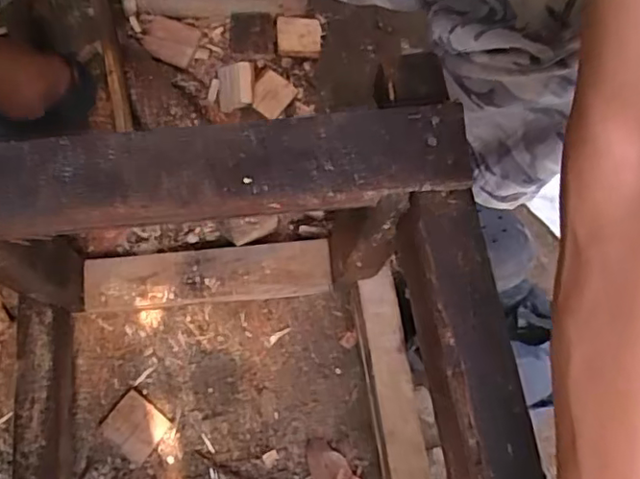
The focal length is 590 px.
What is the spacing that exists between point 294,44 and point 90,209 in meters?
0.551

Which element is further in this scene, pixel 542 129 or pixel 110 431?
pixel 110 431

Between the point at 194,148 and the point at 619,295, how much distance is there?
0.886ft

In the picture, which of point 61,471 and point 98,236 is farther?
point 98,236

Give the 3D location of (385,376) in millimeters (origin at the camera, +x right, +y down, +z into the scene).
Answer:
(69, 145, 631)

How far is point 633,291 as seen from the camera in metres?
0.252

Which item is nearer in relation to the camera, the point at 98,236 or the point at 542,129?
the point at 542,129

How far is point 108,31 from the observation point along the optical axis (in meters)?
0.747

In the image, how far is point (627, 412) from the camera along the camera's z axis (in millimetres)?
262

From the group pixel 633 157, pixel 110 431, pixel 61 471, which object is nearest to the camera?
pixel 633 157

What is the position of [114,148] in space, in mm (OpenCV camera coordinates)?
(-140, -62, 391)

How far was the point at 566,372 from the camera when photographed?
0.282 metres

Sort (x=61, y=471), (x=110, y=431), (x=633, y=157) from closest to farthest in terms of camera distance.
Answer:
1. (x=633, y=157)
2. (x=61, y=471)
3. (x=110, y=431)

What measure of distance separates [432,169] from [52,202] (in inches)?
10.06

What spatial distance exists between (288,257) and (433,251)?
1.064 ft

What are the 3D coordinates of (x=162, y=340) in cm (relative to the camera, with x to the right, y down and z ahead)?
(-19.5, 12.5, 72.0)

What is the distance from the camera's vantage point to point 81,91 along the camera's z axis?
2.478 feet

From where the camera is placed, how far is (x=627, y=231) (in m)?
0.251

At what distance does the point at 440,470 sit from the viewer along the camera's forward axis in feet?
2.230

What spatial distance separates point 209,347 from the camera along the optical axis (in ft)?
2.363

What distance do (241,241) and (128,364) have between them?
0.203 metres

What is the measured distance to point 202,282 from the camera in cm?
68.9

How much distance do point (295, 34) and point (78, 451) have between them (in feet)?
2.043
